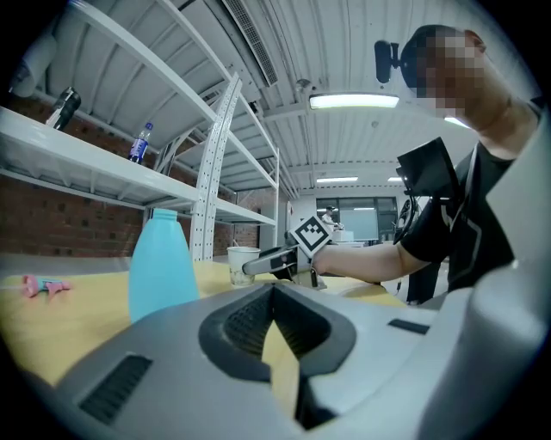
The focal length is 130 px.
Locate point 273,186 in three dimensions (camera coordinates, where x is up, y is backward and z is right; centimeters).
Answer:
(36.0, -136.0, -2.0)

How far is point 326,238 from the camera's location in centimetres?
24.4

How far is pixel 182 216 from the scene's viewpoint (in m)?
1.01

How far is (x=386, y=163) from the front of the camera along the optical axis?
108.19 inches

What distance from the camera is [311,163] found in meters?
3.33

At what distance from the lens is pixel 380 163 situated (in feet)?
9.20

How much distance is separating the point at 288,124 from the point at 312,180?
2.56m

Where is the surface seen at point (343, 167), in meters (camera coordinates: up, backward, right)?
(1.420, -3.132, 1.828)

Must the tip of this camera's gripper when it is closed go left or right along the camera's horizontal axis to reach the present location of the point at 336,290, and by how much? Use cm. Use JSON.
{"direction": "right", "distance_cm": 13.4}

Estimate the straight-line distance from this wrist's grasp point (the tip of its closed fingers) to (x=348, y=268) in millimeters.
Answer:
227

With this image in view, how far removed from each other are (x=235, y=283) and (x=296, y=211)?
4.71m

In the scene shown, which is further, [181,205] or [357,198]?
[357,198]

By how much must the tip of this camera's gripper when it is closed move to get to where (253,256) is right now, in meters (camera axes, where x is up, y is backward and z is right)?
(-0.025, -0.156, -0.054)

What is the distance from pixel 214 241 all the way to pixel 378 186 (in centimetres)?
561.2

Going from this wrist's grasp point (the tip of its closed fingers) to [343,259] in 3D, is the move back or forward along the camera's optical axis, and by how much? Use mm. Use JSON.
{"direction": "forward", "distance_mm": 157}

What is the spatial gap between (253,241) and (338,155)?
9.352 ft

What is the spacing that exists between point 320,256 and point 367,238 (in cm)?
502.9

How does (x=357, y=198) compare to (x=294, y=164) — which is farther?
(x=357, y=198)

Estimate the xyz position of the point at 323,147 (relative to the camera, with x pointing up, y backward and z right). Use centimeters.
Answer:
(163.9, -261.8, 108.6)

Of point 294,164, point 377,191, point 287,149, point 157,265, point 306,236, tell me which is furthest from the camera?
point 377,191

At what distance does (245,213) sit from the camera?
2.668ft

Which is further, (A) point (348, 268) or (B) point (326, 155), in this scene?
(B) point (326, 155)

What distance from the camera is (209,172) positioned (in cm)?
51.9

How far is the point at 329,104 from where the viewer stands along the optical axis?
122.6 cm

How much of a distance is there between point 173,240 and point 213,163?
564 mm

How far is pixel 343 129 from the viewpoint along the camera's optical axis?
201.1 centimetres

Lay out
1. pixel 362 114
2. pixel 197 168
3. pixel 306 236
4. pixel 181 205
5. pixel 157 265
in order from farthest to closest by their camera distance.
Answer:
1. pixel 362 114
2. pixel 197 168
3. pixel 181 205
4. pixel 306 236
5. pixel 157 265
